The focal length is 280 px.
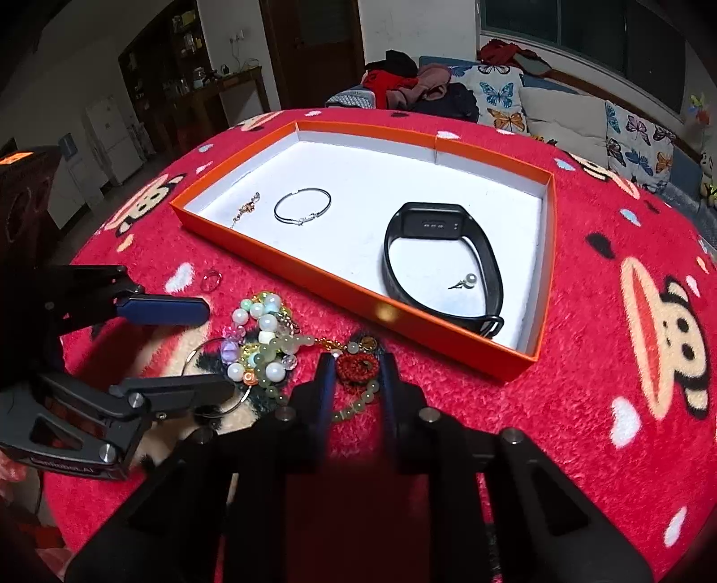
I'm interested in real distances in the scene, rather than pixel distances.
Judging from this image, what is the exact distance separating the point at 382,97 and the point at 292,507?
1.450 m

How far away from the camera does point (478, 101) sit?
44.87 inches

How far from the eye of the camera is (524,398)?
11.3 cm

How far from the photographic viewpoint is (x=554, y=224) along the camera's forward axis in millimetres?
142

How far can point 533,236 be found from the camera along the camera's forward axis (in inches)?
6.90

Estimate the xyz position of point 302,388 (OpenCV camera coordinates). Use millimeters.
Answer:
(-21, 36, 96)

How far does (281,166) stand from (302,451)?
28.3 cm

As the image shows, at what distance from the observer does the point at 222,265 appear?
186mm

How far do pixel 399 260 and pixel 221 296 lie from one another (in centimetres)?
12.1

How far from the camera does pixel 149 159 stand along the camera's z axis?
2.946 m

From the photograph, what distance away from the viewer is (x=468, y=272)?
16.0 cm

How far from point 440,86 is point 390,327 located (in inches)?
59.97

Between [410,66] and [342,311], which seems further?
[410,66]

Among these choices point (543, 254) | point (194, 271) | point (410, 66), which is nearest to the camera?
point (543, 254)

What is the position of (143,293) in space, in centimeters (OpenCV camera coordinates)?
(-13.0, 0.1, 12.7)

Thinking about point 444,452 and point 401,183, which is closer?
point 444,452

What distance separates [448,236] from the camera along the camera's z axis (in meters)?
0.174

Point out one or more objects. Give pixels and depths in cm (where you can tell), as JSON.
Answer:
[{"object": "black smart band", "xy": [442, 260]}, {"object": "green bead strand", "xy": [287, 345]}, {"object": "pearl stud", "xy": [468, 280], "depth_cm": 15.6}, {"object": "gold chain", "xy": [245, 210]}, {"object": "silver hoop", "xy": [303, 206]}, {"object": "tray", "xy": [545, 269], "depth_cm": 13.2}]
